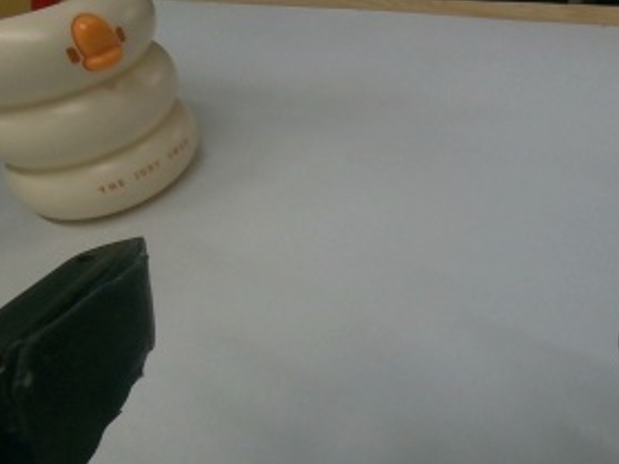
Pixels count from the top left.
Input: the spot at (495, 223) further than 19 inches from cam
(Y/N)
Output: N
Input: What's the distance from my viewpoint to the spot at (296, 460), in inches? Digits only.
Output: 5.7
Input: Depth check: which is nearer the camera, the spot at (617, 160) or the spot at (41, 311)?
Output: spot at (41, 311)
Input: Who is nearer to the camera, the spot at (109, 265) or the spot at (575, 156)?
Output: spot at (109, 265)
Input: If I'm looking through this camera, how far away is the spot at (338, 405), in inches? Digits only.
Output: 6.1
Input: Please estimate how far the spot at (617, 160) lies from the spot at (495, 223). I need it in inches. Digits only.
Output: 2.9
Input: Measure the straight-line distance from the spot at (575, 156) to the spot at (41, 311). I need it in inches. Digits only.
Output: 9.2
